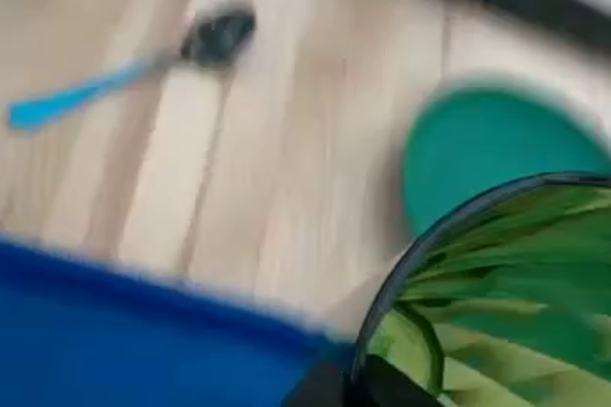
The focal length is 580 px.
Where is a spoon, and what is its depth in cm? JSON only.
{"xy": [219, 36], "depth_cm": 43.1}
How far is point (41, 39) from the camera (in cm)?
40.4
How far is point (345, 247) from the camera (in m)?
0.418
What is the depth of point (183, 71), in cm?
43.2
